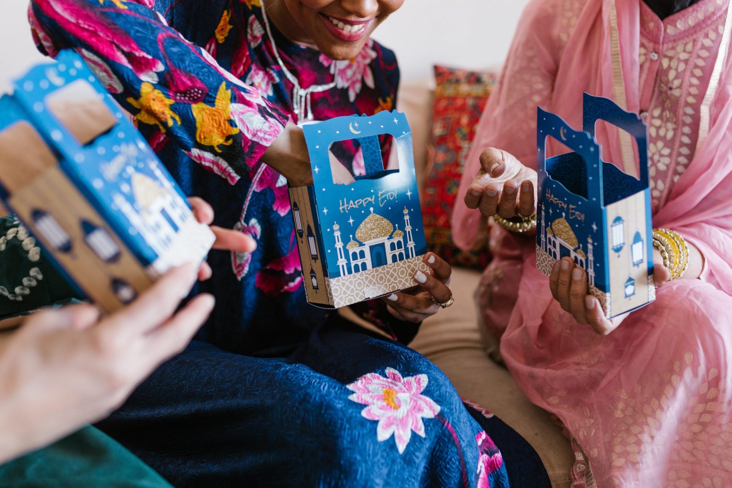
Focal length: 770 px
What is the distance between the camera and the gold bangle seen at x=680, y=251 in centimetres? About 73cm
